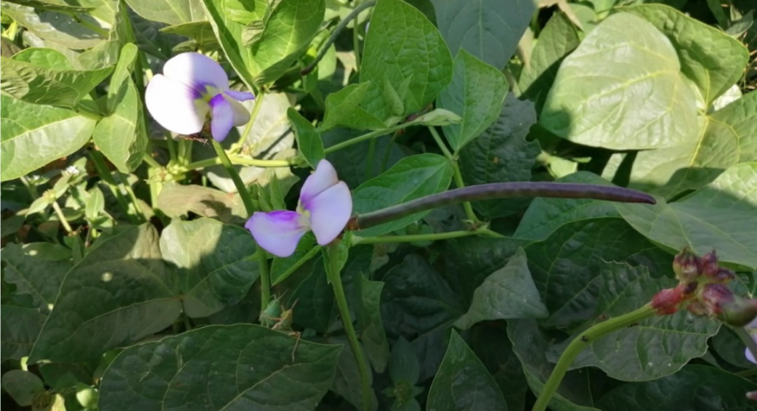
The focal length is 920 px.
Let me check the distance from the purple and white flower at 195,97 to the broad green leaf at 646,336.
1: 24.8 centimetres 2: 15.5 centimetres
2: 15.5 centimetres
Estimate how far from the lens the purple and white flower at 195,97 is.
1: 11.7 centimetres 2: 38.8 centimetres 3: 17.5 centimetres 4: 26.0 centimetres
4: 26.0 centimetres
Could you estimate how far the green stem at 414,237 is from the camera?
1: 68.9 centimetres 2: 148.5 centimetres 3: 32.0 centimetres 4: 14.8 centimetres
3: 32.0 centimetres
The broad green leaf at 646,336 — depth?
1: 7.0 centimetres 2: 3.5 centimetres 3: 14.2 centimetres 4: 28.8 centimetres
4: 28.8 centimetres
Compute the depth of the surface at 430,345 in camera coordinates.
1: 32.6 centimetres 2: 19.4 centimetres 3: 54.9 centimetres 4: 92.4 centimetres
1: 32.6 centimetres
